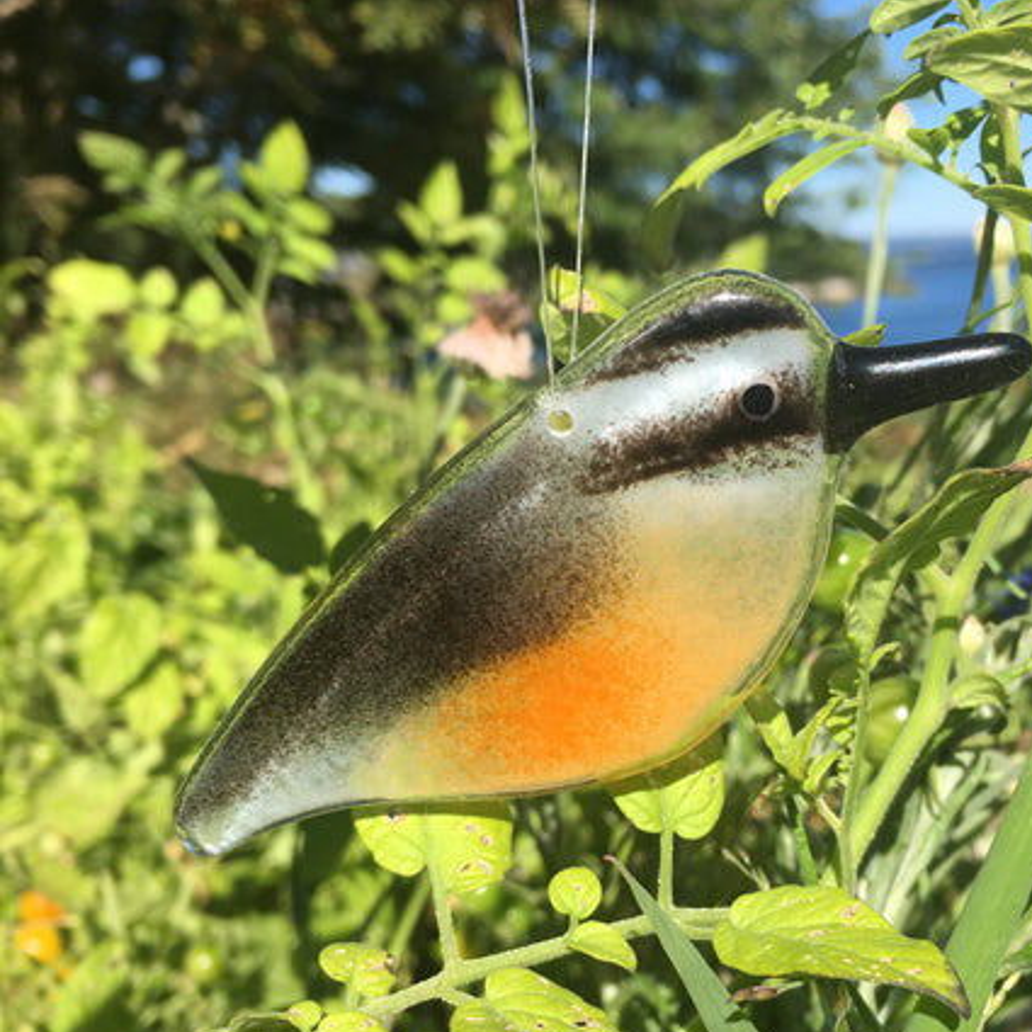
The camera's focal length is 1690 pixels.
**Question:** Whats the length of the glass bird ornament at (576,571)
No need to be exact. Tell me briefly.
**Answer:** Around 14 centimetres, longest side.

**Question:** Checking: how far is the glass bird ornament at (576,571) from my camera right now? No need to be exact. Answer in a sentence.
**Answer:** The camera is 25 centimetres from the glass bird ornament at (576,571).

